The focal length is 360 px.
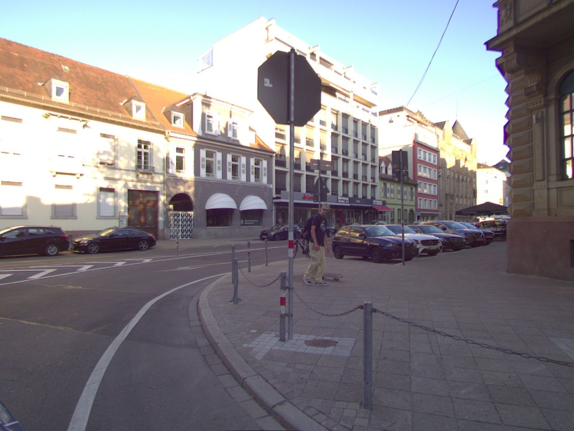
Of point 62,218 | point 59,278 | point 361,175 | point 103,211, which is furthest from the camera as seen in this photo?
point 361,175

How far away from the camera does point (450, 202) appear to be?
77985 millimetres

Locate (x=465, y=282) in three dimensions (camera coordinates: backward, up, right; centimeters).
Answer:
(-786, -137, 378)

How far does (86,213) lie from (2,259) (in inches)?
272

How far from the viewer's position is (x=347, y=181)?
47.9 meters

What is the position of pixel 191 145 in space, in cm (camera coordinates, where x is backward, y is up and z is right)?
(-2901, 558, -789)

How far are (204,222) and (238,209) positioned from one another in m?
3.99

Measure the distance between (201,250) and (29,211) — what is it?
10222mm

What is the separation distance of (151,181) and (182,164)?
5.20 m

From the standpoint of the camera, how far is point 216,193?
31.0 m

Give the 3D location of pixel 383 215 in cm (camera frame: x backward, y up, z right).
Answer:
(-5598, -2, 1472)

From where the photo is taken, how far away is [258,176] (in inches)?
1459

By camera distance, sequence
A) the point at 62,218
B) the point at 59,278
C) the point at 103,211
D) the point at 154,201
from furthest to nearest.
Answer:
the point at 154,201 → the point at 103,211 → the point at 62,218 → the point at 59,278

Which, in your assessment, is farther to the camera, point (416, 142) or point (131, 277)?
point (416, 142)

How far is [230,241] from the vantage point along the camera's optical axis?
2907 cm

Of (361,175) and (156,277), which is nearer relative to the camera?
(156,277)

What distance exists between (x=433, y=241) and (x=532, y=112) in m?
7.98

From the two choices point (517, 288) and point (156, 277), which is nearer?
point (517, 288)

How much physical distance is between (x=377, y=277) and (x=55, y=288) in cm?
793

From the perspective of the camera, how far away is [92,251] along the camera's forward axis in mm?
18592

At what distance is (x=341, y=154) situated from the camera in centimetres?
4707

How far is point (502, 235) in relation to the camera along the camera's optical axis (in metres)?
29.1

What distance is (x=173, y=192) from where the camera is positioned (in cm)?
2762
